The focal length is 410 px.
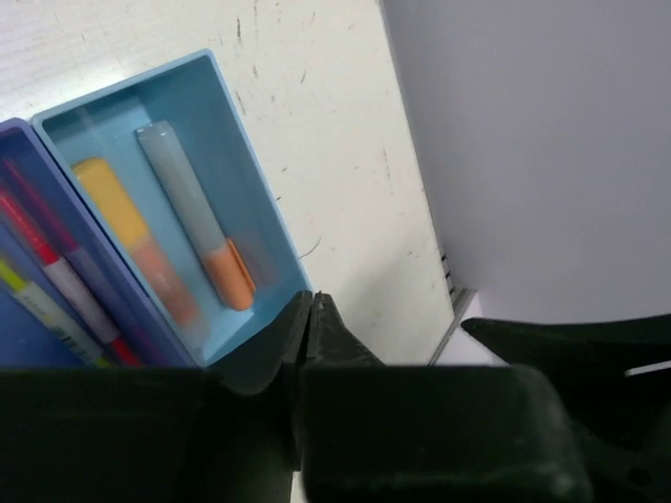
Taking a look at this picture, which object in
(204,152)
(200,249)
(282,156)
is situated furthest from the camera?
(282,156)

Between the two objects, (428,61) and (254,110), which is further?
(428,61)

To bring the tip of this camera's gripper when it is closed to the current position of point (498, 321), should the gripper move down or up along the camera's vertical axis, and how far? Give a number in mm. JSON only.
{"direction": "down", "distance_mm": 22}

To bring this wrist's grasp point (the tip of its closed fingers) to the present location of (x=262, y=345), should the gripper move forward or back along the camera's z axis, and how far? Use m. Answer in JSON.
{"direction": "back", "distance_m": 0.055}

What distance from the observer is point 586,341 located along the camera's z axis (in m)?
0.219

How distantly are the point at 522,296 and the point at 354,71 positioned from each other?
0.386m

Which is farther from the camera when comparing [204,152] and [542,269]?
[542,269]

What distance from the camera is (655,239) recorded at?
0.414m

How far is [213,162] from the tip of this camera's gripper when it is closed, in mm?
101

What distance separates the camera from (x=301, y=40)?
11.70 inches

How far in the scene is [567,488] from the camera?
3.0 cm

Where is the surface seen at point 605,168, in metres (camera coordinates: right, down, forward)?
(0.272, -0.086, 0.399)

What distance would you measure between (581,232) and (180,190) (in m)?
0.430

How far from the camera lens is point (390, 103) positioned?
0.390m

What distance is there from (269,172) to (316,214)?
56 mm

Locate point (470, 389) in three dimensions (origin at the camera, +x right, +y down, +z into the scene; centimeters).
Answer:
(1.2, 1.1, 3.3)

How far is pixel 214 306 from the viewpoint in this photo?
261 millimetres

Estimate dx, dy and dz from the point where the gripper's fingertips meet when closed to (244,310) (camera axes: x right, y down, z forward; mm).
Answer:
(-51, 21, 130)

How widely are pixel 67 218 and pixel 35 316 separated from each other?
0.201 feet

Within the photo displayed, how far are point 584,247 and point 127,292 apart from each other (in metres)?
0.478

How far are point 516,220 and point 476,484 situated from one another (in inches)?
20.20

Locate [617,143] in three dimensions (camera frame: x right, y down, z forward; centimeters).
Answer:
(27.0, -10.5, 38.0)

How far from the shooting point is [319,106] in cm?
31.8

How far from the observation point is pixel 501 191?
47.6cm

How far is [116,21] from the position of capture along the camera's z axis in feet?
0.664

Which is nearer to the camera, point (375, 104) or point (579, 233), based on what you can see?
point (375, 104)

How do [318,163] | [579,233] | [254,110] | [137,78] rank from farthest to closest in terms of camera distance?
[579,233] → [318,163] → [254,110] → [137,78]
